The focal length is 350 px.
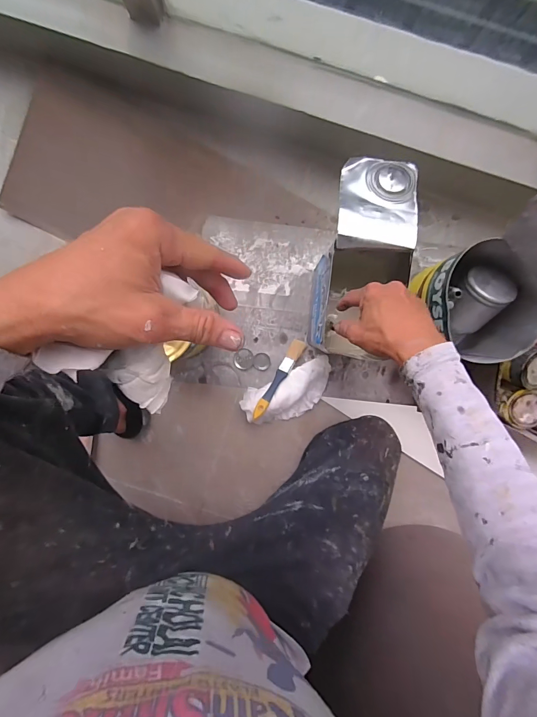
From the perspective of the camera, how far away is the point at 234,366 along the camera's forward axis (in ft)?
2.306

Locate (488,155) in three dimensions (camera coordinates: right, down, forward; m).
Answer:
(0.357, -0.329, 0.580)

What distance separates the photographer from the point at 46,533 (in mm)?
326

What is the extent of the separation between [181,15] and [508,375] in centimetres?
79.1

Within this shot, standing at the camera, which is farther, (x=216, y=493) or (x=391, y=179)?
(x=216, y=493)

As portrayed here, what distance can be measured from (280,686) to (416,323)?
0.322 meters

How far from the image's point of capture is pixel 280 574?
454mm

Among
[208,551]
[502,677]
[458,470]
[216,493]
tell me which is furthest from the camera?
[216,493]

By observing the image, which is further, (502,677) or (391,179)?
(391,179)

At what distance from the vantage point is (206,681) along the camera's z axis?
0.215 meters

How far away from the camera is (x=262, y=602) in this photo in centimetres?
44.0

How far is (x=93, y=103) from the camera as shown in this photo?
0.668m

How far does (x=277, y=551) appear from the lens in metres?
0.463

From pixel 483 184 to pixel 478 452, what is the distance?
1.815ft

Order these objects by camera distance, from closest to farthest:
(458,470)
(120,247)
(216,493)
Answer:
(120,247), (458,470), (216,493)

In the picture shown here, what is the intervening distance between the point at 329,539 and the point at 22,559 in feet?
1.190

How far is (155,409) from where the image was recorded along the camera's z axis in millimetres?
259

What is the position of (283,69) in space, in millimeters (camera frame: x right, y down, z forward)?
(24, -458, 562)

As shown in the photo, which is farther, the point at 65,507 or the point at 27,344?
the point at 65,507

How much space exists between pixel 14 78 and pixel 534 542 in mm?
1061

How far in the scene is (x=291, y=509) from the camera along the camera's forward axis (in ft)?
1.621

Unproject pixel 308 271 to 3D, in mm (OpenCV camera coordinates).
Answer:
(77, -171, 692)

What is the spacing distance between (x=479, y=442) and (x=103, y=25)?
0.799 metres
